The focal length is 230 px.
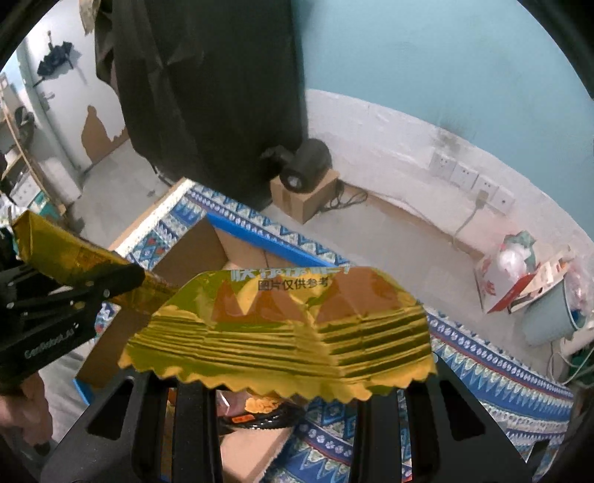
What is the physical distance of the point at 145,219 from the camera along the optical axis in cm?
44.0

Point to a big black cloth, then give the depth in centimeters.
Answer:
[208, 93], 45.8 centimeters

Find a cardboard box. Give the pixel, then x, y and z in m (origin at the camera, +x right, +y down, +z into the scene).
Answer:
(193,253), at (-0.130, 0.018, 0.298)

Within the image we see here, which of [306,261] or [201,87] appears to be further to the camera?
[201,87]

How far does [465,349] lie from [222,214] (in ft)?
1.547

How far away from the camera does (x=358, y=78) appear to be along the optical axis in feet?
1.854

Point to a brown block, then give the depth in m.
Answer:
(304, 197), 0.796 m

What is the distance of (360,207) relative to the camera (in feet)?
2.924

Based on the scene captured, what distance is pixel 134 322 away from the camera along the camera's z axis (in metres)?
0.228

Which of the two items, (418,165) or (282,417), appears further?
(418,165)

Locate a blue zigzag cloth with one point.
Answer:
[482,372]

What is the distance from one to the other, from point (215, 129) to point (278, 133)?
0.886 ft

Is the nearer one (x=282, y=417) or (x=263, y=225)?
(x=282, y=417)

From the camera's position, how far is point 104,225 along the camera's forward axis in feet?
3.378

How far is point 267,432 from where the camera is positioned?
206 mm

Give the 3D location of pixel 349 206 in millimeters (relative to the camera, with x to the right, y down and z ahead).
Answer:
(251, -137, 898)

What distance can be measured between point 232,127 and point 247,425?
0.662 m

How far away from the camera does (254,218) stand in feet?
1.328

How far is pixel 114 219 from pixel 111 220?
0.082ft

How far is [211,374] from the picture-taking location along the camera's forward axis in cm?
5.5

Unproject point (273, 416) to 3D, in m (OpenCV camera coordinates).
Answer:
(-0.011, 0.136, 0.139)

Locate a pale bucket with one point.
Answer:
(549, 320)
